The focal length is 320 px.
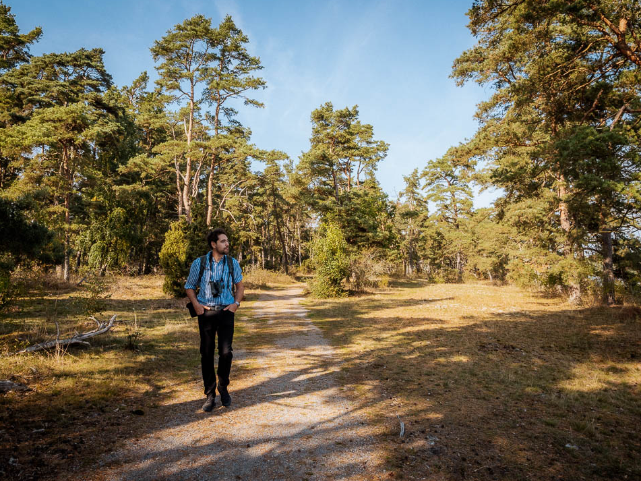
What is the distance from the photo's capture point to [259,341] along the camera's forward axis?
830 cm

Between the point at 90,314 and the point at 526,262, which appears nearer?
the point at 90,314

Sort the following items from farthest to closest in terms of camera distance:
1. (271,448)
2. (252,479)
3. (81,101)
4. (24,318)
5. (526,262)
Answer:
(81,101), (526,262), (24,318), (271,448), (252,479)

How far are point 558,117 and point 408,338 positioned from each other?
12.1m

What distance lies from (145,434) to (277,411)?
1.50 meters

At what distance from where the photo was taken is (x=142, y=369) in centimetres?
550

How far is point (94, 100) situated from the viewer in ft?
79.7

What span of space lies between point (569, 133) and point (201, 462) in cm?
1306

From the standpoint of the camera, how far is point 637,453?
3.27 meters

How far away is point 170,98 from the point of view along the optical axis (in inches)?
890

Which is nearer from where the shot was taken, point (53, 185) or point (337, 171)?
point (53, 185)

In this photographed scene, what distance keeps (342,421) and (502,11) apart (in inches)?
370

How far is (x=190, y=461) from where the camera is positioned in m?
2.92

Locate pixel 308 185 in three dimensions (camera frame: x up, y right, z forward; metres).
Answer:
(4.58, -1.00, 26.83)

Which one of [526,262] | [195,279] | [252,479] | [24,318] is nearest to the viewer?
[252,479]

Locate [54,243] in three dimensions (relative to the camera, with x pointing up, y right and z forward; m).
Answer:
(-0.07, -5.59, 6.80)

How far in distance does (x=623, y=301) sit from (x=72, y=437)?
1764cm

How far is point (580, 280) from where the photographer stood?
1310 cm

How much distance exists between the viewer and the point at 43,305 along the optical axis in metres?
11.6

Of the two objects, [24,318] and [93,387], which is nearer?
[93,387]

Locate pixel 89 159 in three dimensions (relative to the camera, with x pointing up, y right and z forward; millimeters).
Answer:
(4978, -14204, 19983)

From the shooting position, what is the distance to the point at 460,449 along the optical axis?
3.24 metres

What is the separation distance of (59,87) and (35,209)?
726 inches
